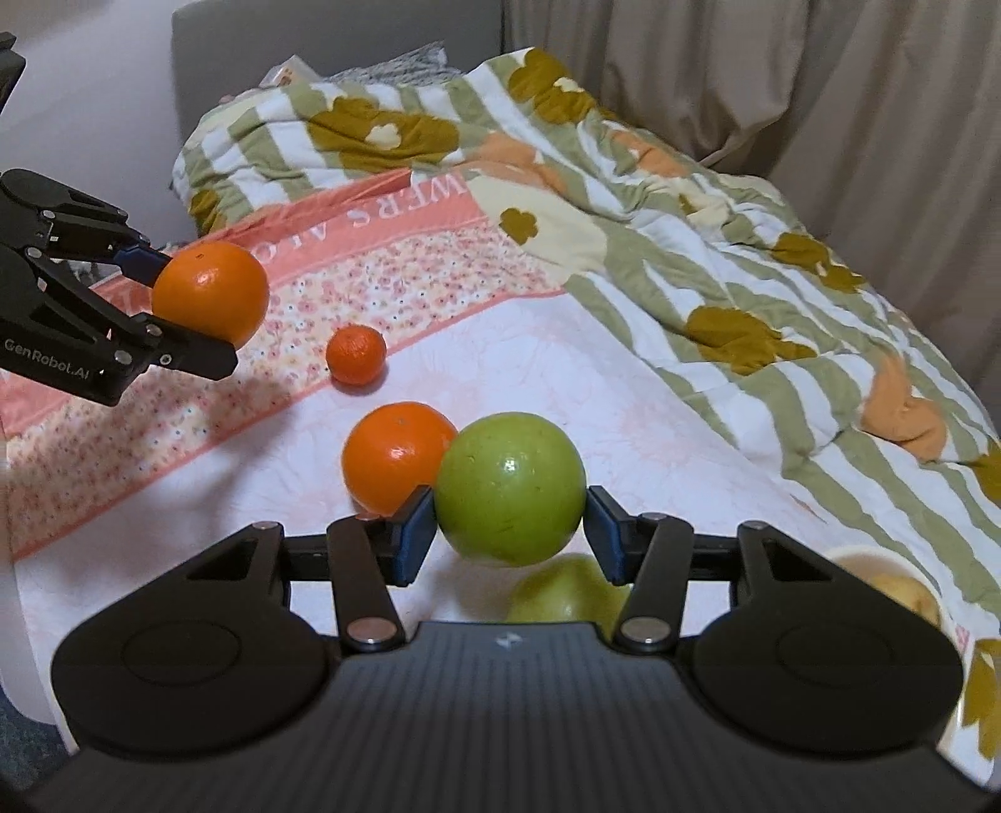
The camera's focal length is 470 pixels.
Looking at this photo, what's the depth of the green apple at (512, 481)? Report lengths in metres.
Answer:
It's about 0.123 m away.
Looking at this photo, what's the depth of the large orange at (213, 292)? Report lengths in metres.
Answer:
It's about 0.168 m away.
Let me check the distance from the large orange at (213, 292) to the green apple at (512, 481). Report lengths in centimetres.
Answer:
14.8 cm
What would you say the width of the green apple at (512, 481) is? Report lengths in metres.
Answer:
About 0.043 m, judging by the image.
